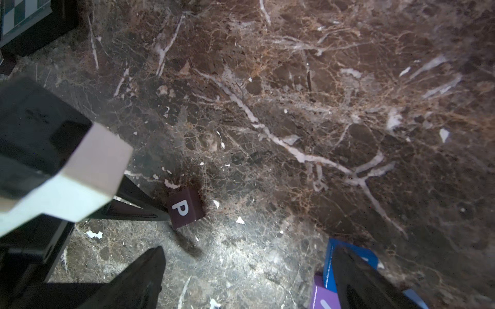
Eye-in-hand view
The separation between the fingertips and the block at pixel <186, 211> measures 0.10 m.
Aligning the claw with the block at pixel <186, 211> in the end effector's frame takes 0.06 m to the left and 0.03 m down.
